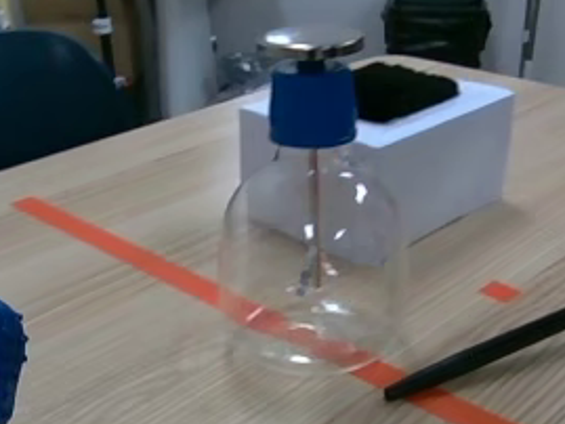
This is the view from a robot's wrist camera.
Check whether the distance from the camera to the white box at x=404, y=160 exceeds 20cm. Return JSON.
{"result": true}

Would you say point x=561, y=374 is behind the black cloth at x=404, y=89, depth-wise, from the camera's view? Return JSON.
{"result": false}

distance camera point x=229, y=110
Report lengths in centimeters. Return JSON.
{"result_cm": 79.8}

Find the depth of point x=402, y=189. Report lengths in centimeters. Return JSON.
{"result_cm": 50.6}

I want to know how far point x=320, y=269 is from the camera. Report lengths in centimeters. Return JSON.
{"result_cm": 38.4}

